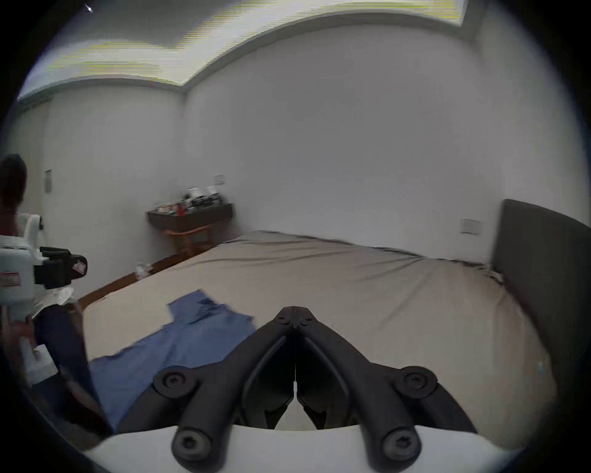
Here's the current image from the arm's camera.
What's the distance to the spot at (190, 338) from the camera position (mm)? 438 mm
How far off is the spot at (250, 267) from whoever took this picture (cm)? 89.8 cm
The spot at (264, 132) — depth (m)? 1.262 m
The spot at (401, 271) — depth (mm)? 790 mm
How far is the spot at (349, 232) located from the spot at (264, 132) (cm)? 104.2 cm
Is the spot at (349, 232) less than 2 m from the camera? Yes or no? Yes
